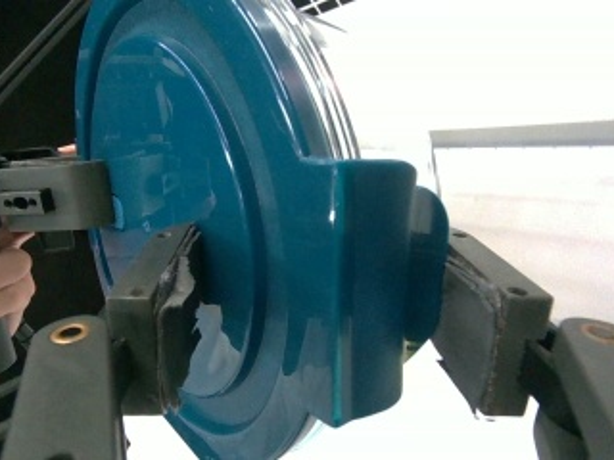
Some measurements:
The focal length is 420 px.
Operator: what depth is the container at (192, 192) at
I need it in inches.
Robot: 3.7 inches
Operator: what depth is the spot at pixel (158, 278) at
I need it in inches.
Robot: 2.7 inches
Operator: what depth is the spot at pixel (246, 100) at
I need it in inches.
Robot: 2.9 inches
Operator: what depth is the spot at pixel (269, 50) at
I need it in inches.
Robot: 2.7 inches
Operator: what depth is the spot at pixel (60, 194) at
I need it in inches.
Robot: 5.6 inches
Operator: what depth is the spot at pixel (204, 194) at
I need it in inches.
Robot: 3.5 inches
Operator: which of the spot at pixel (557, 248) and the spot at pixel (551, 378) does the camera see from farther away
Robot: the spot at pixel (557, 248)
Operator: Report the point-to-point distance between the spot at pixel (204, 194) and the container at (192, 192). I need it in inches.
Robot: 0.2 inches
